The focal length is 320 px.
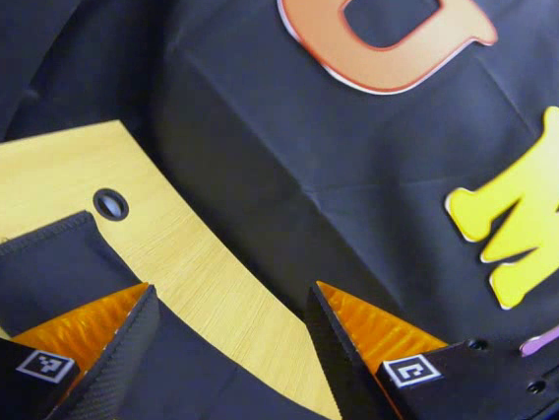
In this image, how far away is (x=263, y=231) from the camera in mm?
516

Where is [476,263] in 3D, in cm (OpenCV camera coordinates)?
(35.1, 12.0, 47.5)

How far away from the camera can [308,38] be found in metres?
0.360

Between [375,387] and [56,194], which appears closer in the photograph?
[375,387]

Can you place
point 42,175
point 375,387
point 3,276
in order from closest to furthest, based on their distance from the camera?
point 375,387 < point 3,276 < point 42,175

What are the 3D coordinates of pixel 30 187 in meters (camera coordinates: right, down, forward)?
(-0.319, -0.020, 0.312)

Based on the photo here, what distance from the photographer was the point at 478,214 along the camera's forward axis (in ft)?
1.431

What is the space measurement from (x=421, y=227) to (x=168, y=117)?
44.6 cm

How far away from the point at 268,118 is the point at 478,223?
387 millimetres

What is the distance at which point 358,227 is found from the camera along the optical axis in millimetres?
474

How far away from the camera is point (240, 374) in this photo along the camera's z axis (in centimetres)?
41.9

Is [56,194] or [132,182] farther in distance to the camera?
[132,182]

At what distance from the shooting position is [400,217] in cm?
45.9

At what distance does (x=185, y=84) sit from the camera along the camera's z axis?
417 mm

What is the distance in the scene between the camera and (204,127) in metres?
0.448

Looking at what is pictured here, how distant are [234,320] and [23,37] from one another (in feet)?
2.108

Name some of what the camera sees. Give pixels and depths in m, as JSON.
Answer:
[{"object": "cuffs", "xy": [35, 269], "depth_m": 0.263}]

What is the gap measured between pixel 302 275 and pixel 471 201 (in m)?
0.313
